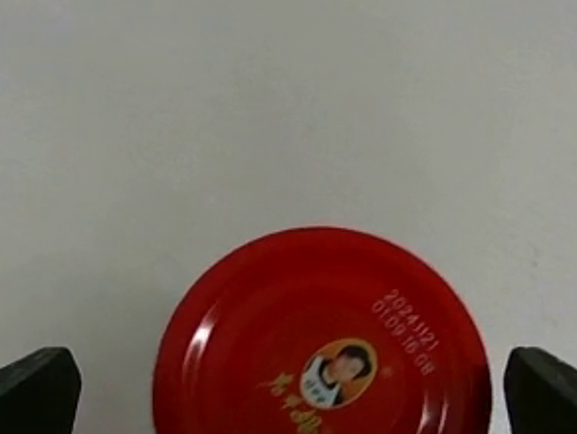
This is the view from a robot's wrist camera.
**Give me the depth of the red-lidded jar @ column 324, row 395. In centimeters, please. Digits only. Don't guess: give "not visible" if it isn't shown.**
14.4

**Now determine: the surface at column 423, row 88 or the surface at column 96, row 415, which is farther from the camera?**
surface at column 423, row 88

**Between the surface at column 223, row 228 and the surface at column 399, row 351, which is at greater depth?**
surface at column 223, row 228

